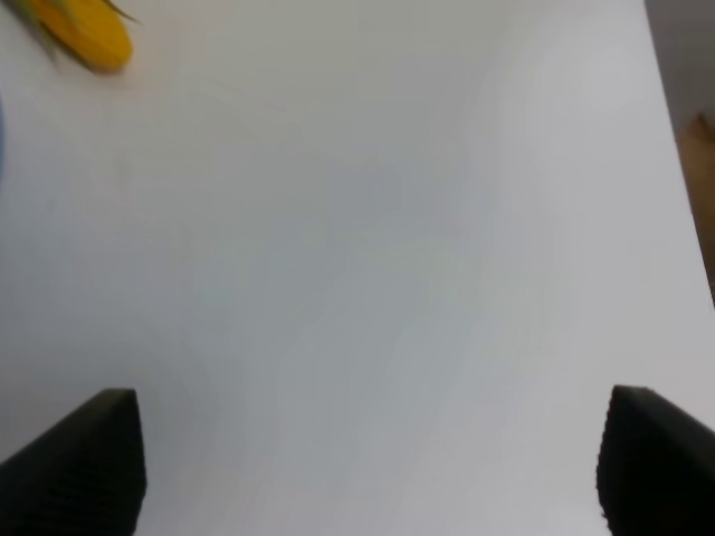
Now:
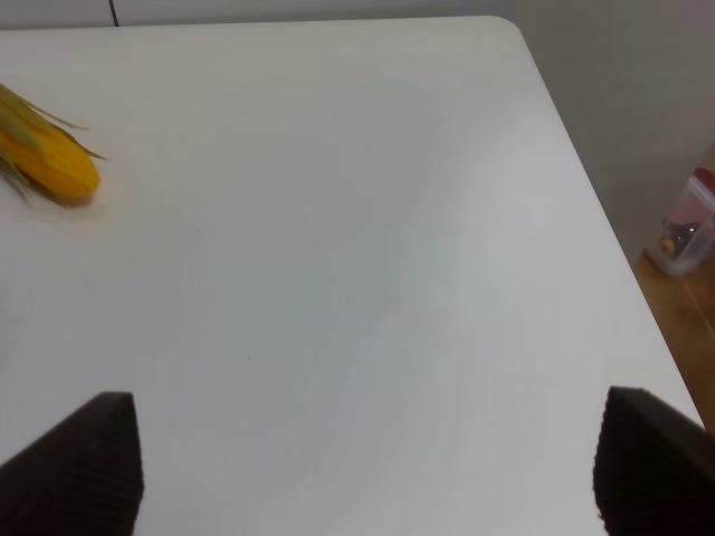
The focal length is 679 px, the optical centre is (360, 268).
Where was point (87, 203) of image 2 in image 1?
[119, 72]
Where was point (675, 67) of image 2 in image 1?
out of view
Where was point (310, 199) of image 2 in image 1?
[355, 84]
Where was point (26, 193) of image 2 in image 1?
[54, 53]
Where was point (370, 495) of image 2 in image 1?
[392, 410]
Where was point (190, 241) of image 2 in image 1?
[227, 126]
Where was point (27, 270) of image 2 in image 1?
[60, 146]
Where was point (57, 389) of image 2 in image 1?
[95, 278]
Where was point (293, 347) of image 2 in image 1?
[327, 255]
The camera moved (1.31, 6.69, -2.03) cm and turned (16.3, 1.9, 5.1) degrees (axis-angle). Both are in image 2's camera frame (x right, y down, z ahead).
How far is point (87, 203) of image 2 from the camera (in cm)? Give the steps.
Same point in image 1: (119, 72)
Lens distortion: small
Corrected for the turn = (119, 72) rotated by (-16.3, -1.9, -5.1) degrees = (95, 291)
Parallax in y = 291 - 203 = 88 px
Pixels from centre = 291 - 268 = 23 px
Depth = (focal length · move down - pixels from centre · move ahead) / parallax = (679 · 6.69 - 23 · (-2.03)) / 88 = (4542.51 - (-46.69)) / 88 = 4589.2 / 88 = 52.1 cm
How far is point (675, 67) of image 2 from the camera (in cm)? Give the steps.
Same point in image 1: out of view, so can't triangulate
Depth by eye ≈ 82.0 cm
